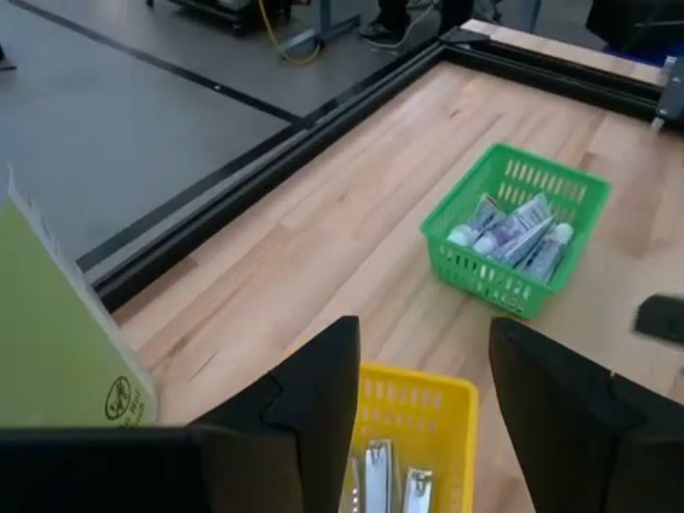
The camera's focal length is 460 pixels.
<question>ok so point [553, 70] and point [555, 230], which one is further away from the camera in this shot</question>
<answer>Point [553, 70] is deeper.</answer>
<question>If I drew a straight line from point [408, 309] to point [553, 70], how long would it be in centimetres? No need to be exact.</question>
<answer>Straight line: 48 cm.</answer>
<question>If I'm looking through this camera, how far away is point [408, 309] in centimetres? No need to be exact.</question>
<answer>Its depth is about 37 cm.</answer>
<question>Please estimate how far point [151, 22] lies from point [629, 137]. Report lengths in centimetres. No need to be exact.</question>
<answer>Around 325 cm.</answer>
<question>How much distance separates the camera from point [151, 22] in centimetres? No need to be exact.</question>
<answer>Roughly 306 cm.</answer>
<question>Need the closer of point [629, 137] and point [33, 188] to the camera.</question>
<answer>Point [629, 137] is closest.</answer>
